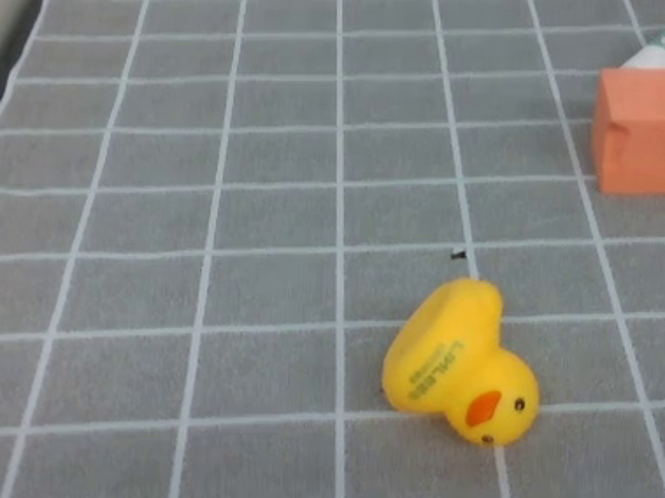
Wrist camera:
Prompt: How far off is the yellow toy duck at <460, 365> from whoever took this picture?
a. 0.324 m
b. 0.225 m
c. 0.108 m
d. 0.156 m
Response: a

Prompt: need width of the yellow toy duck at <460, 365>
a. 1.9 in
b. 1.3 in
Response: a

